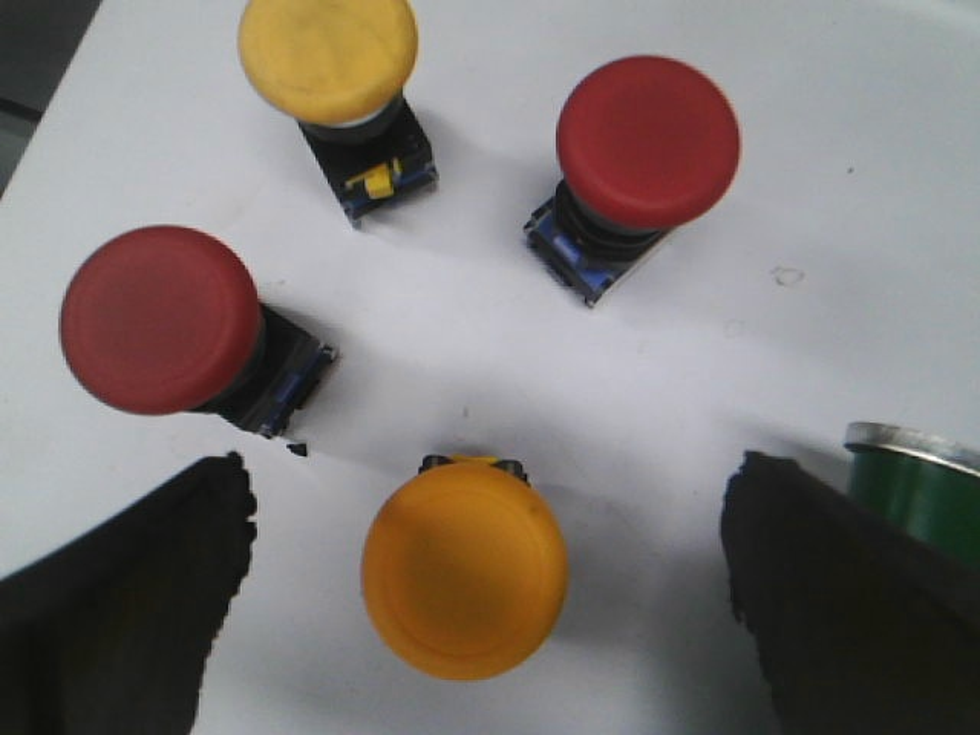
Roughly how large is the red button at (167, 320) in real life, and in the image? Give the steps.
True size ≈ 3.8 cm
Endpoints: (62, 320), (259, 320)
Size in the image = 259 - 62 = 197 px
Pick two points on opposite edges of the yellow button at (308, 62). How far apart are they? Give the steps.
True size ≈ 3.6 cm
Endpoints: (242, 62), (414, 62)
Size in the image = 414 - 242 = 172 px
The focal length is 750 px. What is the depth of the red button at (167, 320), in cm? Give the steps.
Depth = focal length * true size / size in the image = 750 * 3.8 / 197 = 14.5 cm
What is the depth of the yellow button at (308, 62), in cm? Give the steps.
Depth = focal length * true size / size in the image = 750 * 3.6 / 172 = 15.7 cm
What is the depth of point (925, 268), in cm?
22.9
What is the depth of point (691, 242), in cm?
23.0
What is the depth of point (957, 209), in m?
0.232
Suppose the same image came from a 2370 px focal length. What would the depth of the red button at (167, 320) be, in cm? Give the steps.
Depth = focal length * true size / size in the image = 2370 * 3.8 / 197 = 45.7 cm
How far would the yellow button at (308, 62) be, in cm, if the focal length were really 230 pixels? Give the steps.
Depth = focal length * true size / size in the image = 230 * 3.6 / 172 = 4.8 cm
